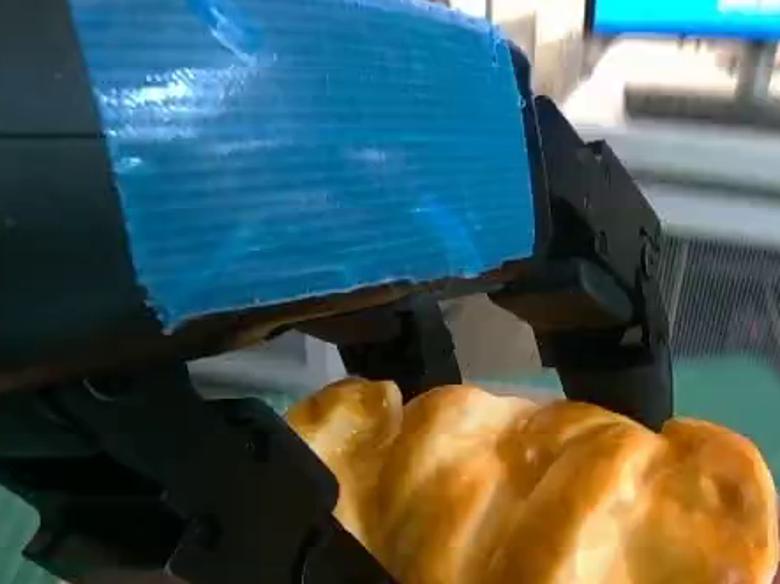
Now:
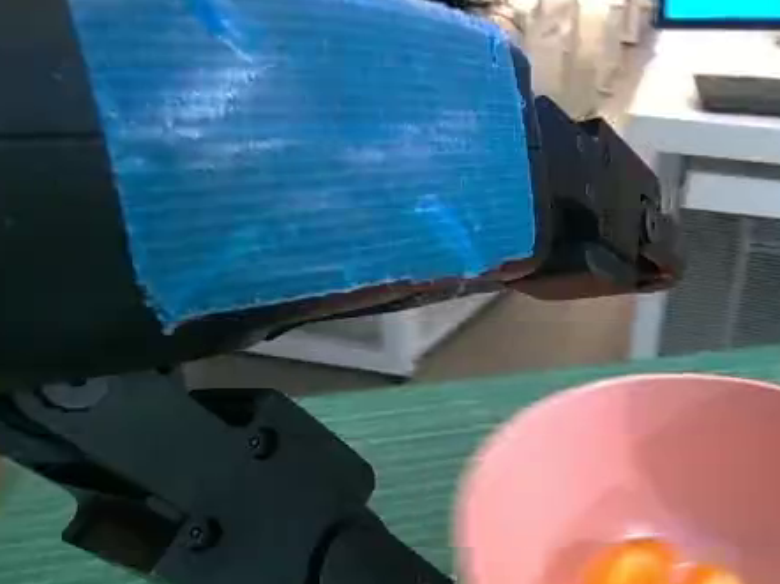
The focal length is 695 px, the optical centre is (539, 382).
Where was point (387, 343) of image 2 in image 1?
[313, 363]
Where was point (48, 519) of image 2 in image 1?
out of view
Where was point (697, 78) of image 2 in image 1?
[628, 87]
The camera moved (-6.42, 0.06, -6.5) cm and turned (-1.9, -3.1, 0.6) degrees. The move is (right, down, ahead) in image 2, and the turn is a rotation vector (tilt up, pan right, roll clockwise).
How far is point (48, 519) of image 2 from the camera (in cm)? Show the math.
Match in image 1: out of view, so can't triangulate
Depth ~ 34.9 cm
